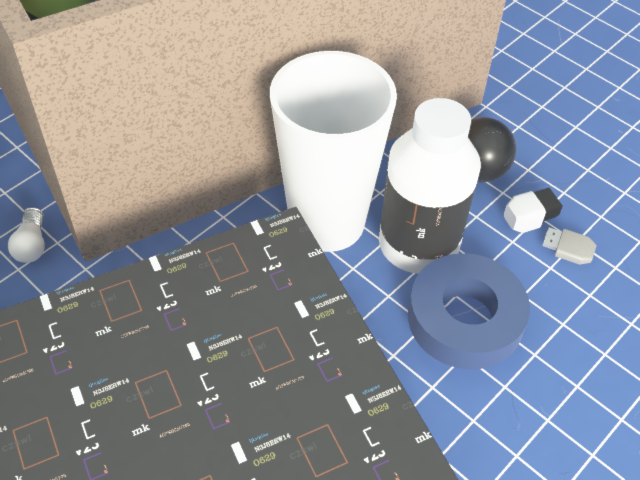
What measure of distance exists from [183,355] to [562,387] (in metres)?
0.213

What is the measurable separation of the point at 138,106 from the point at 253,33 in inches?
2.88

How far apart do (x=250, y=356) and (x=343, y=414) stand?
0.183 feet

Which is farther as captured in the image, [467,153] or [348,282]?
[348,282]

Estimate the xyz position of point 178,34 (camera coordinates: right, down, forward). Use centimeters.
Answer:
(-7.2, -10.5, 43.5)

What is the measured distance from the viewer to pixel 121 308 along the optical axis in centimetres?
44.3

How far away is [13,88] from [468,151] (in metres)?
0.267

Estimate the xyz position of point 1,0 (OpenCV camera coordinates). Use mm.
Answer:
(-153, -115, 410)

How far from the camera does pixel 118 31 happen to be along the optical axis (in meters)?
0.415

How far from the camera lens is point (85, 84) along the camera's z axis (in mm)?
428

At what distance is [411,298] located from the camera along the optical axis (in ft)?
1.616

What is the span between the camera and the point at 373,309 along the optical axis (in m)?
0.510

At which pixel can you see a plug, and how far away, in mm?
[570, 245], 534 mm

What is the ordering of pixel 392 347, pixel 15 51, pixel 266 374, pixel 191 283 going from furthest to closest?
pixel 392 347, pixel 191 283, pixel 266 374, pixel 15 51

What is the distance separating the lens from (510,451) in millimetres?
457

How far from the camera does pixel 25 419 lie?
0.404 meters

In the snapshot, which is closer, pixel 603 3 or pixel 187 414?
pixel 187 414

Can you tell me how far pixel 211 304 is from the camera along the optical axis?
0.446 meters
